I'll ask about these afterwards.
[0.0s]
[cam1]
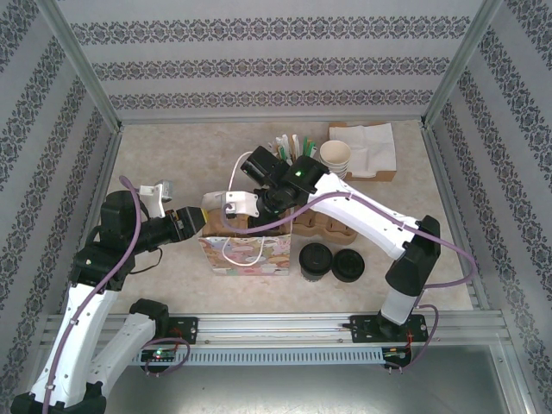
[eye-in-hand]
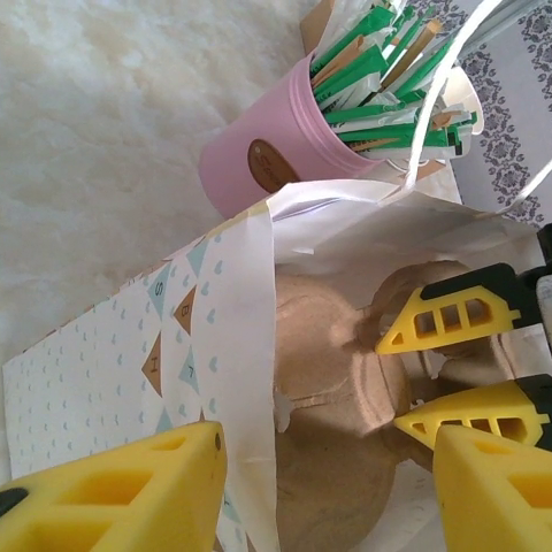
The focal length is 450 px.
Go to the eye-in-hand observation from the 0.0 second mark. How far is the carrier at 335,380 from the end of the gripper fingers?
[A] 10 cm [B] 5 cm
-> A
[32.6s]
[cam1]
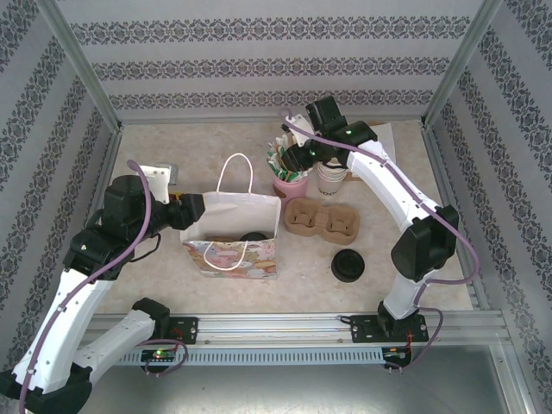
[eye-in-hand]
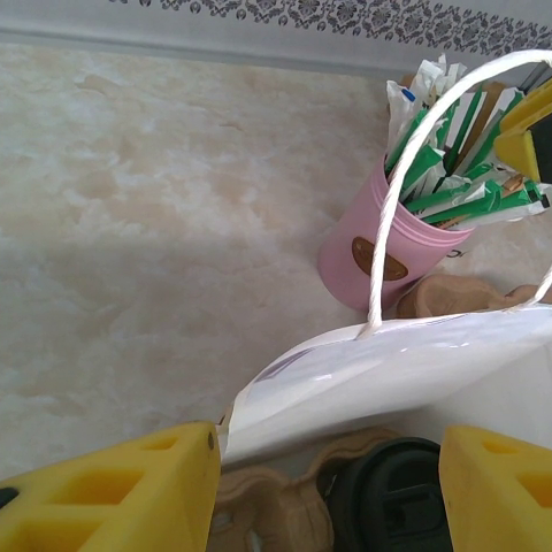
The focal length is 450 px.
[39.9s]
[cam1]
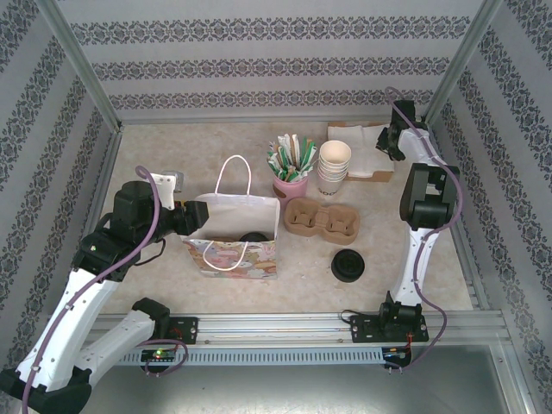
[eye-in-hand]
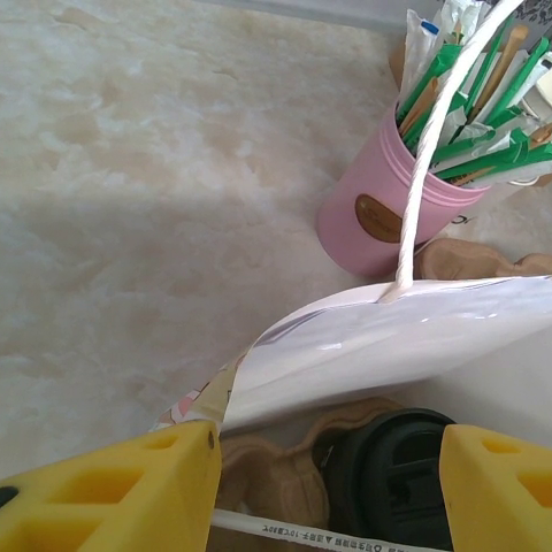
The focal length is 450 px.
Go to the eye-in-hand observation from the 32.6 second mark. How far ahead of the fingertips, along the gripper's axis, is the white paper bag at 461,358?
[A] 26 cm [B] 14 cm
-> B
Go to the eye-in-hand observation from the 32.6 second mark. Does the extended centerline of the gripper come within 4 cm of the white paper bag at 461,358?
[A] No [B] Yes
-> A
